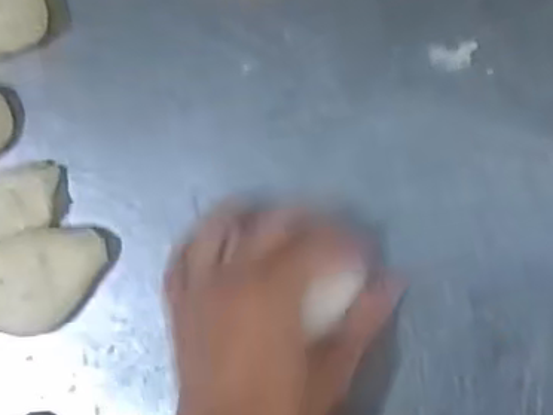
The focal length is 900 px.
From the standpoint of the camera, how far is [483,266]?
45.4 cm

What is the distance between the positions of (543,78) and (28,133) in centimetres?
28.1

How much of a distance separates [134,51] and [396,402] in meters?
0.24

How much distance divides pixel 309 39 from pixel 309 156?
63mm

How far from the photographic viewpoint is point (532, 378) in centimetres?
44.3

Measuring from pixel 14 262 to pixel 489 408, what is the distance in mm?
257

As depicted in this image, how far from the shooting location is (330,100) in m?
0.48

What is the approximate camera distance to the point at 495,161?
457 millimetres

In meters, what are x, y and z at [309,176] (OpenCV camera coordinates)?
(0.018, -0.017, 0.481)

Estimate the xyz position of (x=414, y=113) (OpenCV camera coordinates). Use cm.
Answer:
(7.2, -4.9, 46.7)

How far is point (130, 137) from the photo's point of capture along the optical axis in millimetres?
503

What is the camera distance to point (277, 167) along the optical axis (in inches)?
19.12

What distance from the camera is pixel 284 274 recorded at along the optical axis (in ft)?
1.38

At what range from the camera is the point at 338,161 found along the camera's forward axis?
477 millimetres

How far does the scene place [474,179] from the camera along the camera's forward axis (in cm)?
45.9

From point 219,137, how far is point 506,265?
0.17 meters

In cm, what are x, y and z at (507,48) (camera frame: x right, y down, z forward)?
(11.9, -8.2, 45.9)

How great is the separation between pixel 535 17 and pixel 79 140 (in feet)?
0.84
